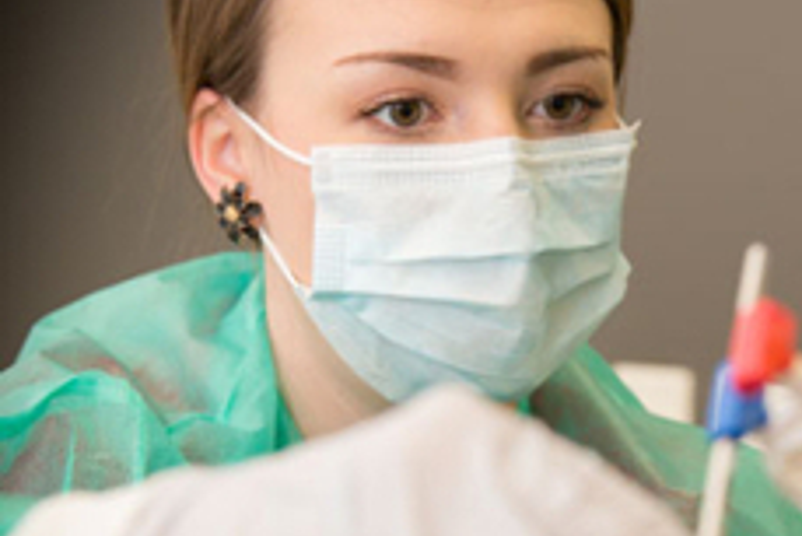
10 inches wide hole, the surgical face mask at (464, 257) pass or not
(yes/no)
Yes

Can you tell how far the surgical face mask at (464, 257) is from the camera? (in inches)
Approx. 41.5 inches

